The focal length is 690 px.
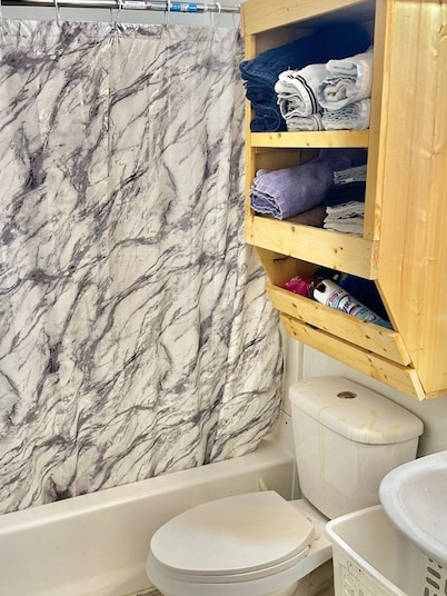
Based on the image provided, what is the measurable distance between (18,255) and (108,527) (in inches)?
35.9

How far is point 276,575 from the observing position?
1753 millimetres

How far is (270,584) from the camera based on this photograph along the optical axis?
1741 millimetres

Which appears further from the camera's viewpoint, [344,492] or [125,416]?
[125,416]

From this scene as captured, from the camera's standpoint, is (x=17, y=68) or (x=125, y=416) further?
(x=125, y=416)

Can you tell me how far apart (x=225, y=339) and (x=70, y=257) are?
60 cm

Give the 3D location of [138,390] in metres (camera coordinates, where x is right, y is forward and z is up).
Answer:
(-0.28, 2.23, -0.30)

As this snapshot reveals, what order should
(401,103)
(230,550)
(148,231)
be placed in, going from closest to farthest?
(401,103), (230,550), (148,231)

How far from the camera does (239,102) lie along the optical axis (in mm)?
2132

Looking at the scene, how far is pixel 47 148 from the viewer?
6.32 ft

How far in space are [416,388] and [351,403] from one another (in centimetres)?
27

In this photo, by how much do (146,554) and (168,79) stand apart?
59.3 inches

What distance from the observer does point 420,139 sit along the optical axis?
1.56 m

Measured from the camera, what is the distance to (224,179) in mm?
2156

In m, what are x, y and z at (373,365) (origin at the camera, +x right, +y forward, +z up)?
(0.39, 1.83, -0.18)

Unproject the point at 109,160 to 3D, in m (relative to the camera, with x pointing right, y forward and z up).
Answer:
(-0.33, 2.01, 0.40)

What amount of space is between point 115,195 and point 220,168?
34 cm

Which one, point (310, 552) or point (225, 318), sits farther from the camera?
point (225, 318)

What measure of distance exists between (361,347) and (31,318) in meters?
0.96

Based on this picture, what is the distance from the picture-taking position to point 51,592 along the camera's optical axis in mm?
2126

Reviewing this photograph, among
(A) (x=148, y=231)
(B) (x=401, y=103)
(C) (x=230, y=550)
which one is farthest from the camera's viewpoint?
(A) (x=148, y=231)

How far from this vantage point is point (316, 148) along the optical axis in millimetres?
1896

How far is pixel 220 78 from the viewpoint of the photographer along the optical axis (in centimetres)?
210
